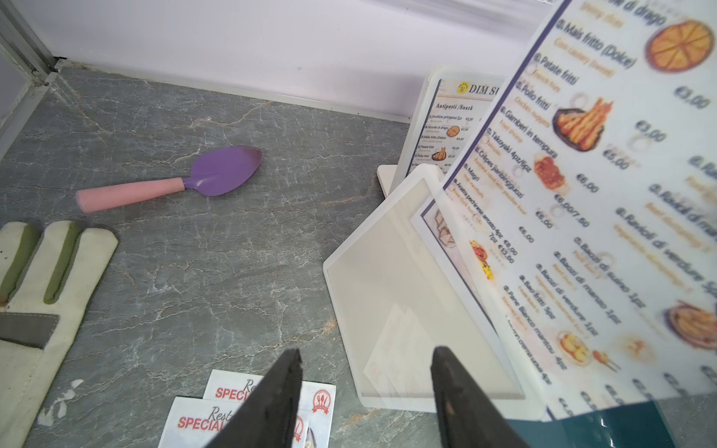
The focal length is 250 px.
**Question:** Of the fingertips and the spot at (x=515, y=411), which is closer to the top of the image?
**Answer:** the fingertips

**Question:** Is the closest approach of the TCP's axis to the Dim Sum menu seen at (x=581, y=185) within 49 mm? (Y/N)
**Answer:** N

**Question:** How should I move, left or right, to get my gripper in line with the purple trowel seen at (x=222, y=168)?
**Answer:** left

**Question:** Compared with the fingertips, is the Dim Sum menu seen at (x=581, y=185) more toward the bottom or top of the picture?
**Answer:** top

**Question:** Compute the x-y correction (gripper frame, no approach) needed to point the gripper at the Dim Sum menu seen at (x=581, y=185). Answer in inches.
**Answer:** right by 4.0, up by 1.9

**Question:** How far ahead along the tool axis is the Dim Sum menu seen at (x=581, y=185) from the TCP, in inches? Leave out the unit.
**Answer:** 1.9

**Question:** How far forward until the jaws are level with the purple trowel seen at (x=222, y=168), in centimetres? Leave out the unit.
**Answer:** 30.6

